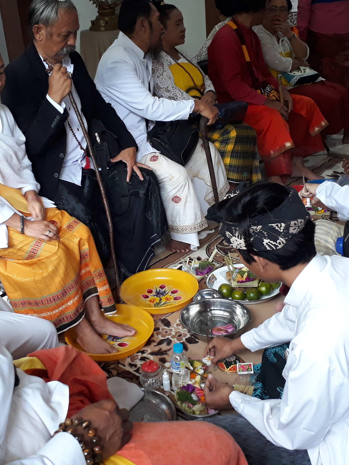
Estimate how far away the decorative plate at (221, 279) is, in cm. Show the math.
Edge pixels: (213, 271), (273, 297)
Real size ~ 29.0 cm
Size in pixels = sqrt((273 - 213)**2 + (297 - 271)**2) = 65 px
Focal length ~ 550 px
Depth = focal length * real size / size in pixels = 550 * 29.0 / 65 = 245.4 cm
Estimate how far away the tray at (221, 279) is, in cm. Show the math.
Edge pixels: (214, 270), (273, 297)
Real size ~ 28.6 cm
Size in pixels = sqrt((273 - 214)**2 + (297 - 270)**2) = 65 px
Depth = focal length * real size / size in pixels = 550 * 28.6 / 65 = 242.0 cm
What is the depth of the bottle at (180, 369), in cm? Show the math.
Edge pixels: (175, 343), (177, 390)
Real size ~ 16.0 cm
Size in pixels = sqrt((177 - 175)**2 + (390 - 343)**2) = 47 px
Depth = focal length * real size / size in pixels = 550 * 16.0 / 47 = 187.2 cm
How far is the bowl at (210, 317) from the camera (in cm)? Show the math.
Edge pixels: (182, 324), (247, 308)
Real size ~ 26.0 cm
Size in pixels = sqrt((247 - 182)**2 + (324 - 308)**2) = 67 px
Depth = focal length * real size / size in pixels = 550 * 26.0 / 67 = 213.4 cm
